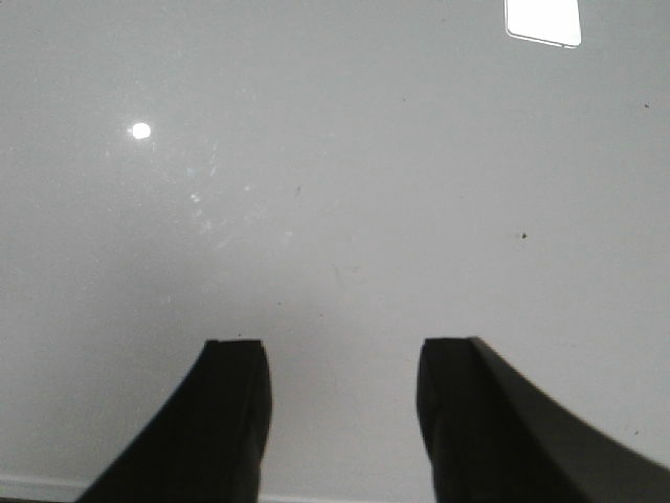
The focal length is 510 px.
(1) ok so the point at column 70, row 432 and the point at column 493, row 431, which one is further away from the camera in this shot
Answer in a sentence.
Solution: Given the point at column 70, row 432 and the point at column 493, row 431, the farther one from the lens is the point at column 70, row 432.
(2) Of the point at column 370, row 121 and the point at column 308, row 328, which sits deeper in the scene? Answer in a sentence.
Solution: Of the point at column 370, row 121 and the point at column 308, row 328, the one farther from the camera is the point at column 370, row 121.
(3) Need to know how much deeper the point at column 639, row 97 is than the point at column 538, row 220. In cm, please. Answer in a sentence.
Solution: Behind the point at column 538, row 220, at a greater camera distance, sits the point at column 639, row 97, by 5.4 cm.
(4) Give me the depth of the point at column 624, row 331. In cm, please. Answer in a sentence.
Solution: Looking through the camera, the point at column 624, row 331 is about 32.7 cm away.
